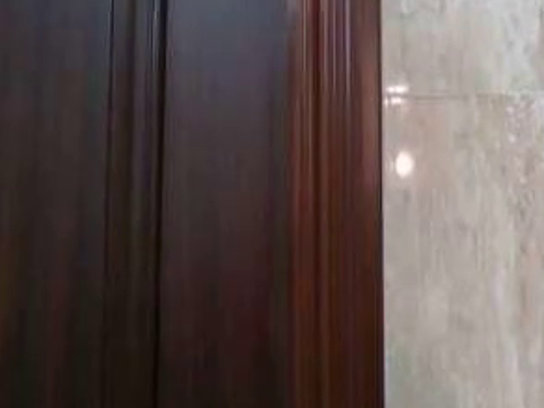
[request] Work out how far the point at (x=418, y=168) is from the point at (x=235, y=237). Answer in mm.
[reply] My estimate is 174 mm.
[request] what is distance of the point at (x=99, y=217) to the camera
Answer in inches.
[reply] I'd say 20.6 in.
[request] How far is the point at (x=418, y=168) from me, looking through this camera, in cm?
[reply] 37.0 cm.
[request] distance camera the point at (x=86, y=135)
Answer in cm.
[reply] It's 53.6 cm away.
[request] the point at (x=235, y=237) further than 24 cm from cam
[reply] yes
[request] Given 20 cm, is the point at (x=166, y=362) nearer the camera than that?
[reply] no
